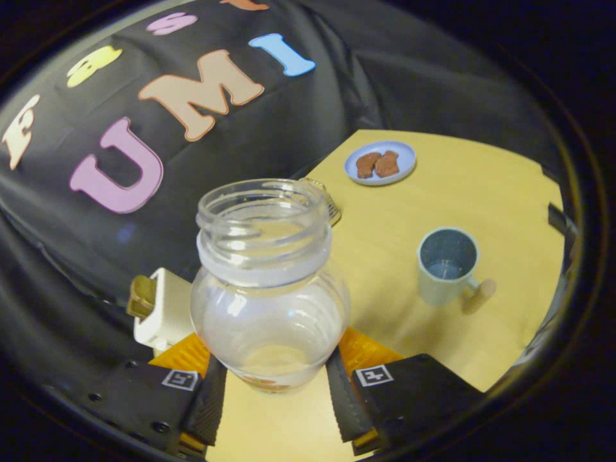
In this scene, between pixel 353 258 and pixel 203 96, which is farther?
pixel 203 96

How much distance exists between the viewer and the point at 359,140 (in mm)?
736

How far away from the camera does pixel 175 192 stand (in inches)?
20.82

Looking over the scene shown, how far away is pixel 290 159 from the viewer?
694mm

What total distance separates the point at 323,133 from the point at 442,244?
65.1cm

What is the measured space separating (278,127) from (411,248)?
58.5 cm

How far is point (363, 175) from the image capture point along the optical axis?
522 mm

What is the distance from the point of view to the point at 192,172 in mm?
536

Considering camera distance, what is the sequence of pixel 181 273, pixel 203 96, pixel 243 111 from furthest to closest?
pixel 181 273, pixel 243 111, pixel 203 96

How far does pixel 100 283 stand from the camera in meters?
0.437

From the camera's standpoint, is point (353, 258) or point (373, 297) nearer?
point (373, 297)

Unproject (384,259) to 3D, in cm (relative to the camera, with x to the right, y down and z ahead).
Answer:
(14.0, 5.7, 36.0)

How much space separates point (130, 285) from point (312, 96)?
1.029 metres

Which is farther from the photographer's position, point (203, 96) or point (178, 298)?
point (203, 96)

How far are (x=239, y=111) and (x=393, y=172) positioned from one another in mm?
497

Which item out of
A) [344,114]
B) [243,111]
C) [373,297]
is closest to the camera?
[373,297]

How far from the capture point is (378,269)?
351mm

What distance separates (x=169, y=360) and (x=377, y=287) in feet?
1.060

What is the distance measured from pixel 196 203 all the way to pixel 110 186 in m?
0.299

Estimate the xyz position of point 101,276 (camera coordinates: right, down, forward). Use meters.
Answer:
(-0.698, 0.176, 0.439)

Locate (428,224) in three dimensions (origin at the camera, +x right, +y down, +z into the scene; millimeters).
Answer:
(232, -16, 357)

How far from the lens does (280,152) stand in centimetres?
66.4

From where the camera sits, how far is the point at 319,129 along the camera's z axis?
2.307ft
